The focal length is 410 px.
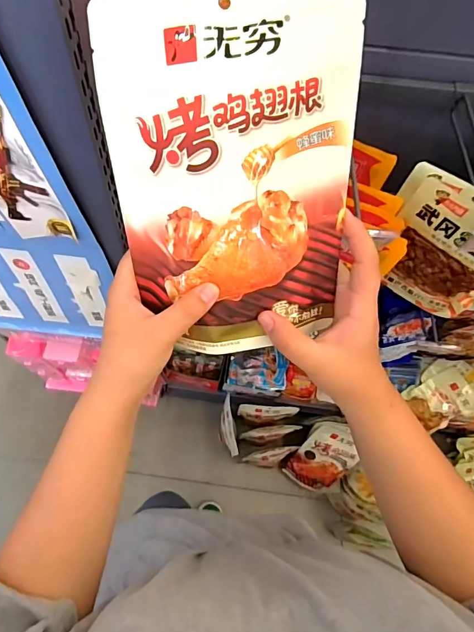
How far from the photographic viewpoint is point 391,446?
0.342 m

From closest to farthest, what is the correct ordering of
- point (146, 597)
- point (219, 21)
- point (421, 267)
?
point (219, 21), point (146, 597), point (421, 267)

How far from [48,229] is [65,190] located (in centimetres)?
9.7

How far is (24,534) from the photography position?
11.98 inches

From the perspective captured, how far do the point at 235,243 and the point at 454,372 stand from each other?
108.4cm

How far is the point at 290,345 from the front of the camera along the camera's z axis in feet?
1.041

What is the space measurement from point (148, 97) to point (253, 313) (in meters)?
0.169

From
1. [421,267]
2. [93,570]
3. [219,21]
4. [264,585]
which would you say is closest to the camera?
[219,21]

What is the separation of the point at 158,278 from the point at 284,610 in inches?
9.14

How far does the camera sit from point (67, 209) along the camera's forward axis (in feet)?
1.455

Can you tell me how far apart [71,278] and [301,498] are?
0.993 meters

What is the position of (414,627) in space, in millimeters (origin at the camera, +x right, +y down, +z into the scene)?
(96, 170, 252)

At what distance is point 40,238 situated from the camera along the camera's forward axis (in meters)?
0.514

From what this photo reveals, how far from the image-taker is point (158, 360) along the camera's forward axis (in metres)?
0.304

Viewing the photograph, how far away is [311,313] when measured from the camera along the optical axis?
13.63 inches

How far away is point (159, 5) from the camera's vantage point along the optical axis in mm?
230

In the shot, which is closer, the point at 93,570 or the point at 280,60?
the point at 280,60

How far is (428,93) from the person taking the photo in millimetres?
666

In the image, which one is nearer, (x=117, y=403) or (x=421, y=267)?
(x=117, y=403)

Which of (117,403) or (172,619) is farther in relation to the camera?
(117,403)

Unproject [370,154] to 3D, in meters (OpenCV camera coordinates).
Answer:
(0.192, -0.238, 0.610)

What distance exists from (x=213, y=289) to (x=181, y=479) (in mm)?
1130

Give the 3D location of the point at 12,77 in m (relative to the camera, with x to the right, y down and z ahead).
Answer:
(-0.177, -0.189, 0.296)
